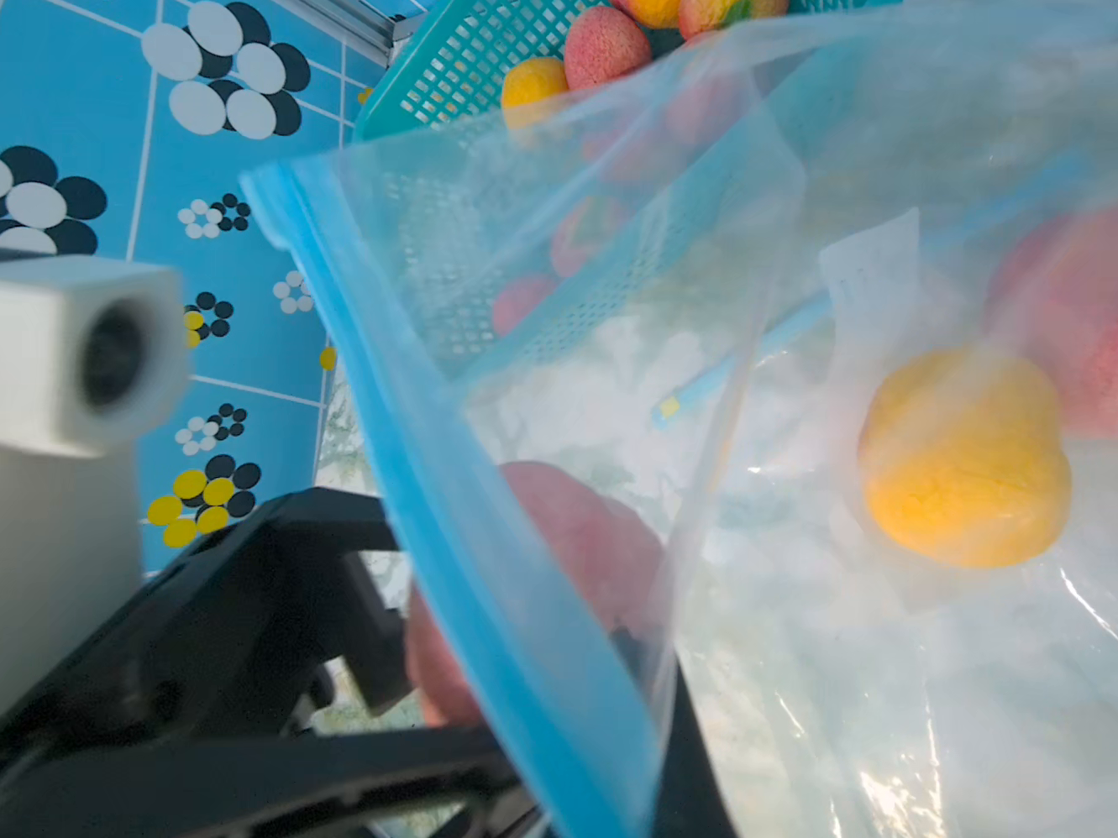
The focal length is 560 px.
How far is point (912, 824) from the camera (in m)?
0.272
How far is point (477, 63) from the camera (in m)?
0.458
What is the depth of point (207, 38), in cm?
55.3
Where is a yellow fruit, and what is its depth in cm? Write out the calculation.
Pixel: (532, 83)
Edges: (501, 98), (566, 83)
Size in pixels = sqrt((566 - 501)^2 + (98 - 83)^2) = 67 px
Actual size ≈ 5.2 cm
Distance from the camera = focal length * actual size / size in pixels = 560 * 5.2 / 67 = 43.5 cm
